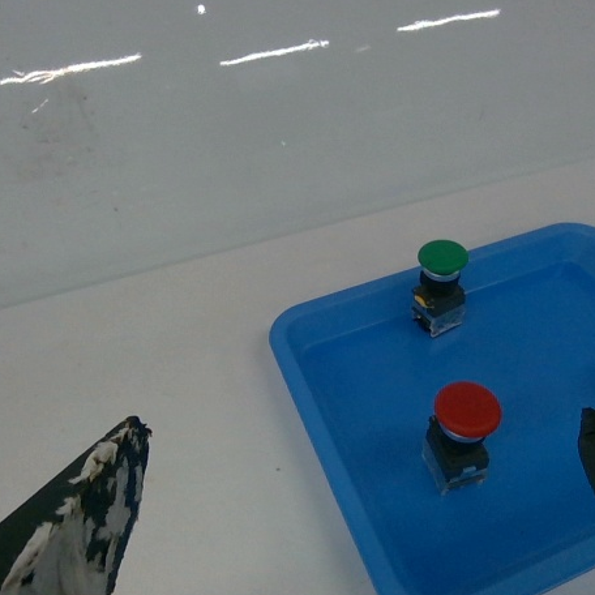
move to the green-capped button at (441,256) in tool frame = Right by 0.085 meters, down by 0.095 meters, forward by 0.290 meters
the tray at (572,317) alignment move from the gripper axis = Right by 0.207 meters, down by 0.159 meters
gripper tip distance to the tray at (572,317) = 0.402 meters
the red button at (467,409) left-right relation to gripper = Right
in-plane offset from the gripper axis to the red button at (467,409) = Right by 0.076 meters, down by 0.128 meters
